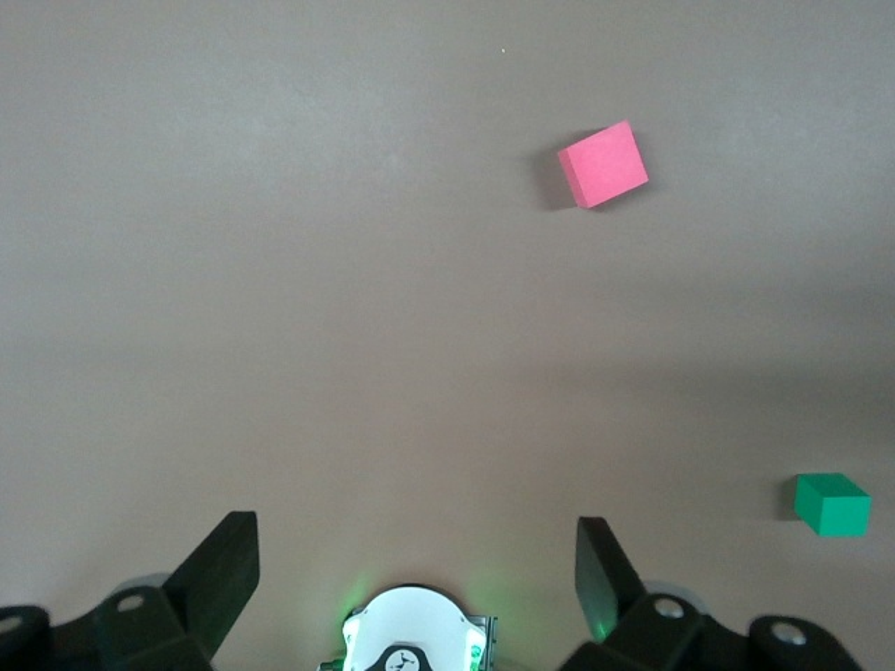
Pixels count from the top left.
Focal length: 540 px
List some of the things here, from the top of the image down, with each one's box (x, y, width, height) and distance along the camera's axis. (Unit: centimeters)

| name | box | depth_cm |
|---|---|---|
| pink cube | [558, 120, 91, 88] | 49.4 |
| green cube | [794, 472, 77, 65] | 58.1 |

